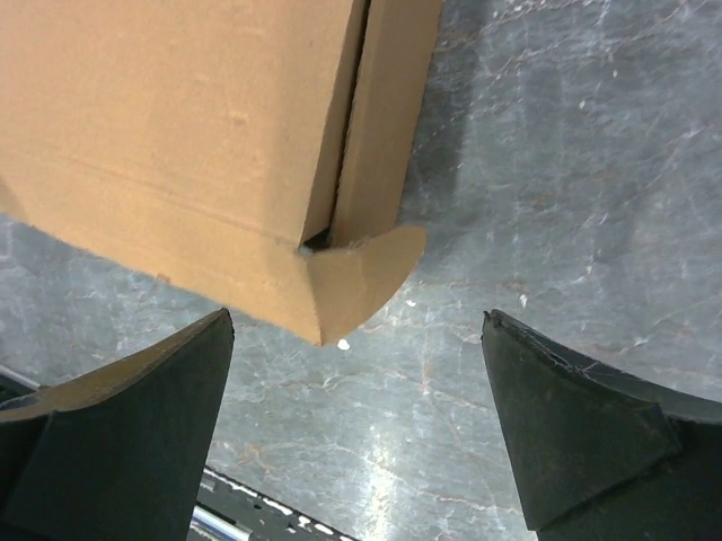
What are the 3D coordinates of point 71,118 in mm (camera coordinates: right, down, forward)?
(-137, -72, 206)

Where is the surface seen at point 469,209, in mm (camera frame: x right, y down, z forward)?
(54, -31, 219)

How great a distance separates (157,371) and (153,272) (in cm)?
15.6

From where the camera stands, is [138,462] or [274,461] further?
[274,461]

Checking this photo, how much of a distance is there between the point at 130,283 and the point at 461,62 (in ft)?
0.969

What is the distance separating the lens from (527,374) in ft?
0.362

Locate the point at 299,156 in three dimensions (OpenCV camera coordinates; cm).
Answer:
(-2.2, -4.2, 15.8)

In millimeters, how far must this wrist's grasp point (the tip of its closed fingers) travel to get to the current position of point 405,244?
46

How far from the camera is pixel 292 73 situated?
0.509ft

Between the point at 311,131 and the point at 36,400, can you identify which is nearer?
the point at 36,400

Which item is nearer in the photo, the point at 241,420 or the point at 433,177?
the point at 433,177

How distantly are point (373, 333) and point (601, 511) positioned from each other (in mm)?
187

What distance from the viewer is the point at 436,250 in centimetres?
23.2

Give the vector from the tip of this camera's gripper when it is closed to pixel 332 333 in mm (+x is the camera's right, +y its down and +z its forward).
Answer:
(-11, 10, 44)

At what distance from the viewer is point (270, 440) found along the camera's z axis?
325 millimetres

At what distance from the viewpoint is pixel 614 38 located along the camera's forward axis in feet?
0.578

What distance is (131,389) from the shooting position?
84 mm

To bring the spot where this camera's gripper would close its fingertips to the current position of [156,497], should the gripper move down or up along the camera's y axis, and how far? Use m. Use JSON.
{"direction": "down", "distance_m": 0.032}

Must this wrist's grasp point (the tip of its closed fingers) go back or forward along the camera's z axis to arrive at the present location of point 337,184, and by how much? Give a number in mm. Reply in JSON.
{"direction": "forward", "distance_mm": 25}

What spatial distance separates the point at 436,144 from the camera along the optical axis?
0.218m

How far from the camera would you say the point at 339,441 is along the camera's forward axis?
0.969ft

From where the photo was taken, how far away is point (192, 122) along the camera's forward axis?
17.7 cm

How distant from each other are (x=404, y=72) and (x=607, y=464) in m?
0.163

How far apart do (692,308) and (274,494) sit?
302 millimetres

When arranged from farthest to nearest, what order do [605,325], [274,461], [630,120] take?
1. [274,461]
2. [605,325]
3. [630,120]

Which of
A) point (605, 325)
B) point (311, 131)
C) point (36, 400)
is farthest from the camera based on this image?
point (605, 325)

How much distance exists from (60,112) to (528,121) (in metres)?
0.220
